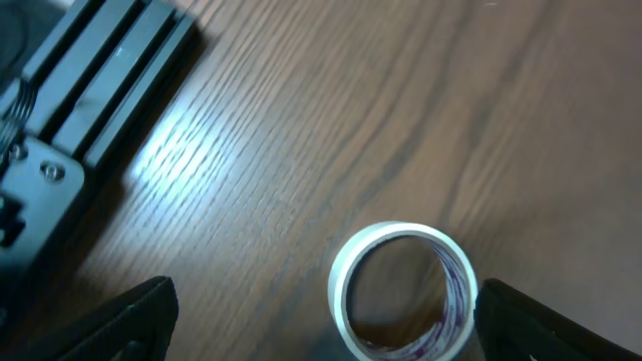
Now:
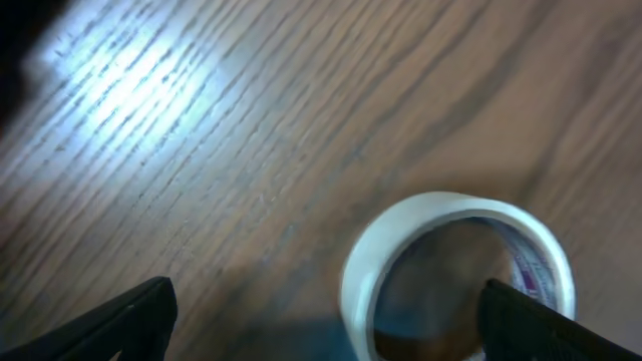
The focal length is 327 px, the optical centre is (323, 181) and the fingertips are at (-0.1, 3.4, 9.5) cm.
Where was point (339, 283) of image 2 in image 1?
[326, 291]
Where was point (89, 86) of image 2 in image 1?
[160, 185]
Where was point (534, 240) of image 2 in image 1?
[446, 250]
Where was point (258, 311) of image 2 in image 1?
[275, 316]
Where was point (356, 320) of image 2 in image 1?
[336, 313]
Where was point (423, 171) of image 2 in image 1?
[372, 210]
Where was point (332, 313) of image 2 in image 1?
[324, 312]
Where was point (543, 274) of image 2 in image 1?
[459, 273]
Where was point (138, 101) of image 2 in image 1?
[189, 190]
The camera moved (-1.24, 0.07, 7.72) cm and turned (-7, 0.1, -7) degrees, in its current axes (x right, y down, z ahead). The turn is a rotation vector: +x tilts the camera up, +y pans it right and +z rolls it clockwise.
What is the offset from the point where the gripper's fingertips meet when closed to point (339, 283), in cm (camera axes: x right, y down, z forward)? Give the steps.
Match in image 1: (326, 291)
Lens distortion: small
With the camera's turn undone = (326, 291) rotated by (7, -0.1, 7) degrees = (315, 248)
Disparity in y = 248 − 283 = -35 px
Pixels from centre = 248 − 181 = 67 px
Depth = (focal length × move down − pixels from centre × move ahead) / disparity = (327 × 0.07 − 67 × 7.72) / (-35) = (22.89 − 517.24) / (-35) = -494.35 / (-35) = 14.1 cm
Right of the camera = (x − centre x) × depth / focal length = (339 − 323) × 14.1 / 327 = 0.7 cm
Down from the camera = (y − centre y) × depth / focal length = (283 − 181) × 14.1 / 327 = 4.4 cm
Offset = (right, down, depth) − fingertips = (0.7, 4.4, 14.1) − (-0.1, 3.4, 9.5) = (0.8, 1.0, 4.6) cm
Between the fingers? no
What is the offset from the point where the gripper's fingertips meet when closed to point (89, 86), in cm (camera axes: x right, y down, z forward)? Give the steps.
Match in image 1: (160, 185)
Lens distortion: small
With the camera's turn undone = (160, 185) rotated by (7, -0.1, 7) degrees = (161, 125)
Disparity in x = 161 − 89 = 72 px
Pixels from centre = 161 − 323 = -162 px
Depth = (focal length × move right − pixels from centre × move ahead) / disparity = (327 × (-1.24) − (-162) × 7.72) / 72 = (-405.48 − (-1250.64)) / 72 = 845.16 / 72 = 11.7 cm
Right of the camera = (x − centre x) × depth / focal length = (89 − 323) × 11.7 / 327 = -8.4 cm
Down from the camera = (y − centre y) × depth / focal length = (86 − 181) × 11.7 / 327 = -3.4 cm
Offset = (right, down, depth) − fingertips = (-8.4, -3.4, 11.7) − (-0.1, 3.4, 9.5) = (-8.3, -6.8, 2.2) cm
Between the fingers? no
